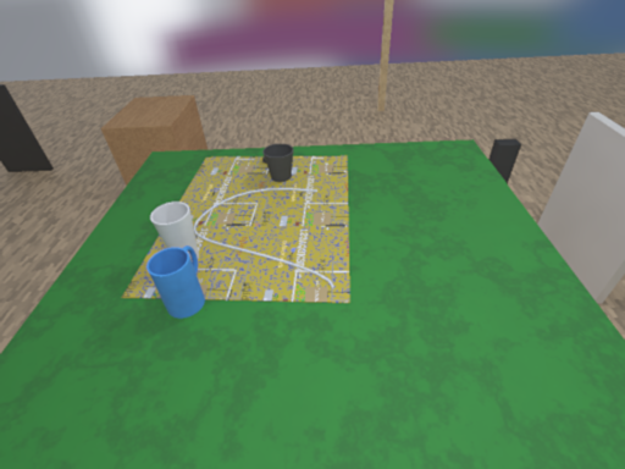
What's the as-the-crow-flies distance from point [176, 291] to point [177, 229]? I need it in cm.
12.8 centimeters
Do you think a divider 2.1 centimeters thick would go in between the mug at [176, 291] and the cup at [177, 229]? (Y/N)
Y
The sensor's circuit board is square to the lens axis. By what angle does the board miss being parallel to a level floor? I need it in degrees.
50 deg
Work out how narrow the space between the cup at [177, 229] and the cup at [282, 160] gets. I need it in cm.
27.9 centimeters
